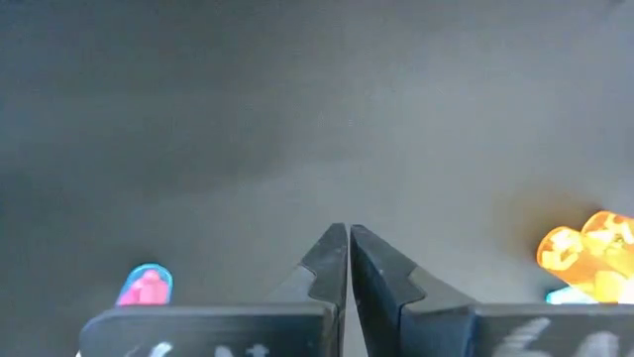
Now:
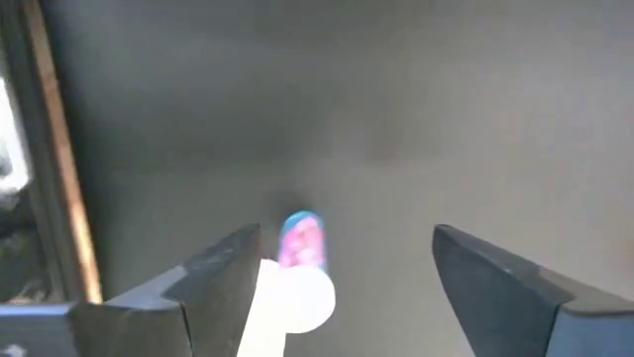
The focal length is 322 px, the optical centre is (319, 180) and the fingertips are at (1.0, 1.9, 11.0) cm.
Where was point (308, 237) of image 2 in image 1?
[144, 293]
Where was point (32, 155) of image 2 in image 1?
out of view
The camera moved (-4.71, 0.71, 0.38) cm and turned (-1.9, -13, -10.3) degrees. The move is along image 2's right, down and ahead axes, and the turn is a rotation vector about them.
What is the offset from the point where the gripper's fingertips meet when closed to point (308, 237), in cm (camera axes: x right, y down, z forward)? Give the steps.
In image 1: (144, 293)
Lens distortion: small
Without the rotation = (144, 293) rotated by (1.9, 13, 10.3) degrees = (216, 248)
Parallax in x = 216 - 308 = -92 px
Pixels from centre = 216 - 319 = -103 px
Depth = (focal length × move right - pixels from centre × move ahead) / parallax = (322 × (-4.71) - (-103) × 0.38) / (-92) = (-1516.62 - (-39.14)) / (-92) = -1477.48 / (-92) = 16.1 cm
Right of the camera = (x - centre x) × depth / focal length = (308 - 319) × 16.1 / 322 = -0.6 cm
Down from the camera = (y - centre y) × depth / focal length = (237 - 180) × 16.1 / 322 = 2.9 cm
Offset = (right, down, depth) - fingertips = (-0.6, 2.9, 16.1) - (1.0, 1.9, 11.0) = (-1.6, 1.0, 5.1) cm
Is that point where the fingertips would close? no
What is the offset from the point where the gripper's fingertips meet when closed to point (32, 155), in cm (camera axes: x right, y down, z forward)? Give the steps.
In image 1: out of view, so can't triangulate
Estimated depth ≈ 15.0 cm
Right of the camera ≈ -13.6 cm
Down from the camera ≈ -1.2 cm
Offset = (right, down, depth) - fingertips = (-13.6, -1.2, 15.0) - (1.0, 1.9, 11.0) = (-14.6, -3.1, 4.0) cm
Is that point where the fingertips would close? no
